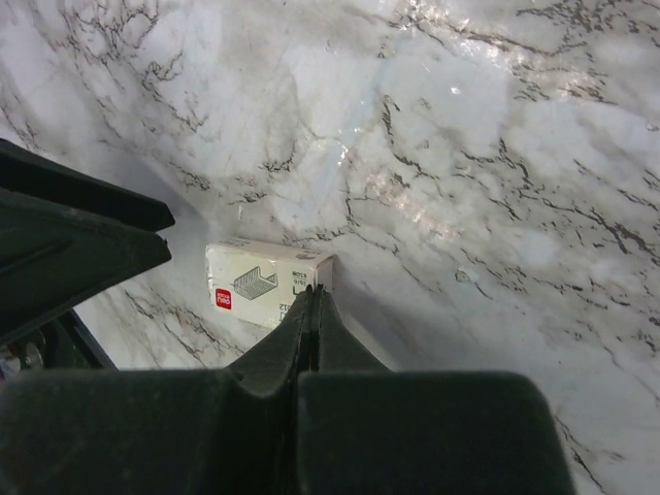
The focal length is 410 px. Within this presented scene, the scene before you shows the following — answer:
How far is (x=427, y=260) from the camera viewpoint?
13.7cm

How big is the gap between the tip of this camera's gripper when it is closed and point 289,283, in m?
0.013

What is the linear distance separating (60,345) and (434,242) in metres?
0.341

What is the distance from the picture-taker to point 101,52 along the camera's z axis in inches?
8.58

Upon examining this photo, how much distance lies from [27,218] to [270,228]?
0.290ft

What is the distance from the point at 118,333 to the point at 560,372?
263 millimetres

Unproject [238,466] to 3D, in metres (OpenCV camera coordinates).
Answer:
(-0.010, 0.024, 0.045)

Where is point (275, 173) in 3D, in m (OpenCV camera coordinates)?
(-0.023, -0.031, 0.166)

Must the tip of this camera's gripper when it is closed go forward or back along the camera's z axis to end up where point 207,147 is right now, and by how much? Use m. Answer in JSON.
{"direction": "forward", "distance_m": 0.037}

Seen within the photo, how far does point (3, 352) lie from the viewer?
384 mm

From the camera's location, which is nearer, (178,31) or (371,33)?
(371,33)

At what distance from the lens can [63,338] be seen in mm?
329

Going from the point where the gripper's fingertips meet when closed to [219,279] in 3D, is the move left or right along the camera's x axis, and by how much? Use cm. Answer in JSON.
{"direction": "left", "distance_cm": 4.2}

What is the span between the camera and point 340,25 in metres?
0.137

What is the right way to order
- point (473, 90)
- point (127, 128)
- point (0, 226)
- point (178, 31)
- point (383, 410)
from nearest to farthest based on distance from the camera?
1. point (383, 410)
2. point (473, 90)
3. point (0, 226)
4. point (178, 31)
5. point (127, 128)

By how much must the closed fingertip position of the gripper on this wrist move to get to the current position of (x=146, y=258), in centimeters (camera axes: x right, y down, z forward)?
(-7.1, -1.6, 1.9)

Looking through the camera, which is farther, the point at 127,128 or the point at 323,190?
the point at 127,128

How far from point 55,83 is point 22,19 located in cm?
5.1

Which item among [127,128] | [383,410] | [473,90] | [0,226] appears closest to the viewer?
[383,410]

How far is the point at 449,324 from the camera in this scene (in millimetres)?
137

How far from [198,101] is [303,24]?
6.5 centimetres

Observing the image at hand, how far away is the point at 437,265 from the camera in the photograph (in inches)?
5.31

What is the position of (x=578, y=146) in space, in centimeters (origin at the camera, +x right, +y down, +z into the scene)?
(6.5, -2.7, 10.6)

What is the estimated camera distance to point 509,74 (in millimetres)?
112

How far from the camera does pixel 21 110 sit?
28.8cm

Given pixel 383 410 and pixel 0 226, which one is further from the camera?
pixel 0 226

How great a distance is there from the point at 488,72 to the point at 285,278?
9.6cm
